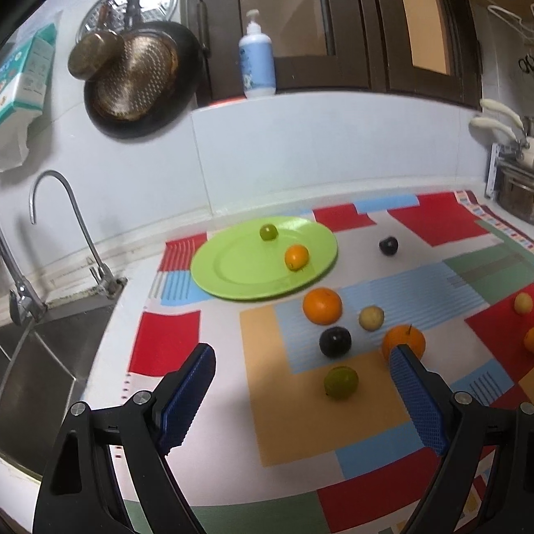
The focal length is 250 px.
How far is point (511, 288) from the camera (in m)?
0.274
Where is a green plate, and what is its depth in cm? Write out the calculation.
Position in the image: (231, 271)
Opposite edges: (190, 272), (337, 244)
Size in the image = sqrt((337 - 190)^2 + (272 - 244)^2) = 150 px
Physical size ≈ 21.8 cm
Depth = focal length * physical size / size in the image = 250 * 21.8 / 150 = 36.3 cm
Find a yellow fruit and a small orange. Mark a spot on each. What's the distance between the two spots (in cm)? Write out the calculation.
Yellow fruit: pixel (371, 318), depth ≈ 24.2 cm
Small orange: pixel (297, 256), depth ≈ 33.0 cm
Gap across the image ≈ 10.2 cm
Depth gap = 33.0 - 24.2 = 8.8 cm
Straight-line distance = sqrt(gap across the image^2 + depth gap^2) = sqrt(10.2^2 + 8.8^2) = 13.5 cm
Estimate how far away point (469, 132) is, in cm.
46.1
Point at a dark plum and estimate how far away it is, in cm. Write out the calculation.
Position in the image: (335, 341)
Opposite edges: (319, 342), (351, 342)
Size in the image = 351 - 319 = 32 px
Physical size ≈ 3.0 cm
Depth = focal length * physical size / size in the image = 250 * 3.0 / 32 = 23.4 cm
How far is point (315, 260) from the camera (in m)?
0.347
